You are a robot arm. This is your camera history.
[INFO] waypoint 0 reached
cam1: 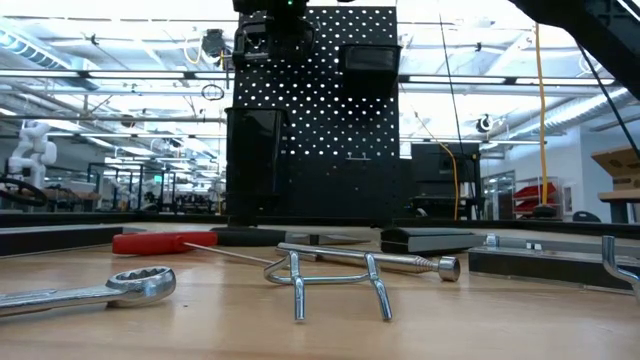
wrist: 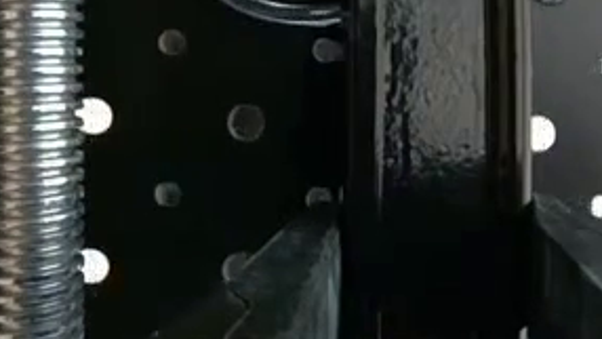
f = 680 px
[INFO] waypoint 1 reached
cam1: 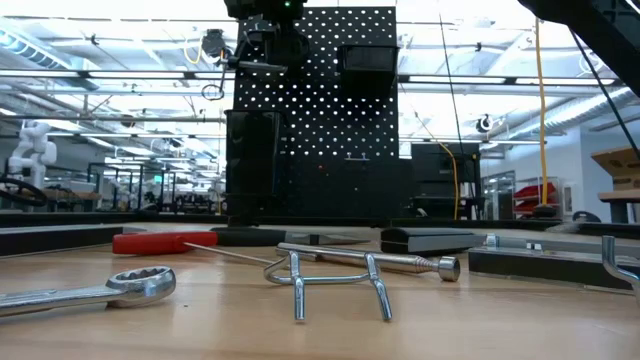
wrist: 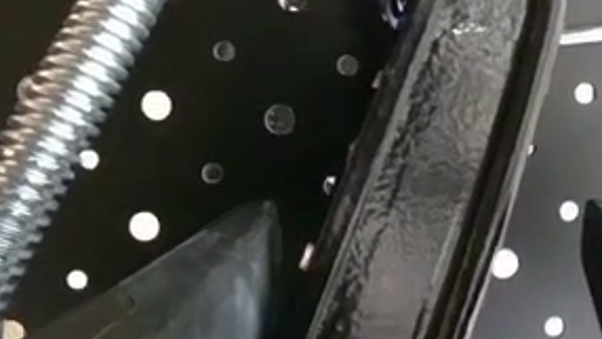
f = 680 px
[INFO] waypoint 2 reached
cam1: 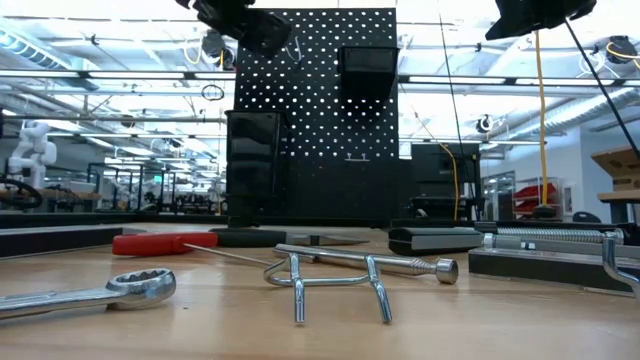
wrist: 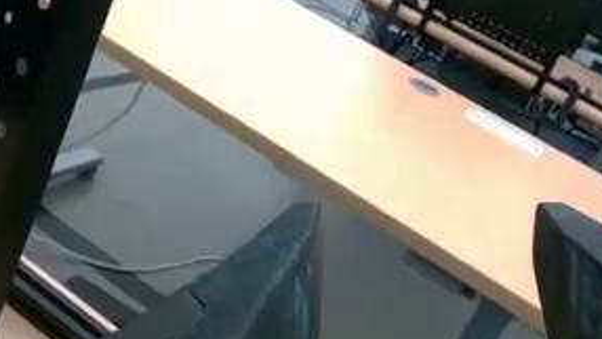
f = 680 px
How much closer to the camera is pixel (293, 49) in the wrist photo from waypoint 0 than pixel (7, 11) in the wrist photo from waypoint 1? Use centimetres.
2.5
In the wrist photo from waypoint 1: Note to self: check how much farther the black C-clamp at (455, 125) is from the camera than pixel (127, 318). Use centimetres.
3.9
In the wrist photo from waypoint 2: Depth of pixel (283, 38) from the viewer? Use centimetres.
139.6
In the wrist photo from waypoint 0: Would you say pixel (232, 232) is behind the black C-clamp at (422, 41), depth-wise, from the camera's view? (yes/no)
yes
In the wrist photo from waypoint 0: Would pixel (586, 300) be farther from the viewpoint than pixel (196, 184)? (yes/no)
no
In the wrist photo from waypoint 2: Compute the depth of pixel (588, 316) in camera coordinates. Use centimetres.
8.3
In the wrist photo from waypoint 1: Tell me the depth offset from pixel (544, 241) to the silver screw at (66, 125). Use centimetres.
-4.6
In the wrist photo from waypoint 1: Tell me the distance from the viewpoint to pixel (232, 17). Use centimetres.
14.3
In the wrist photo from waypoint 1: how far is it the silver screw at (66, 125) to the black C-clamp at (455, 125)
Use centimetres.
5.9
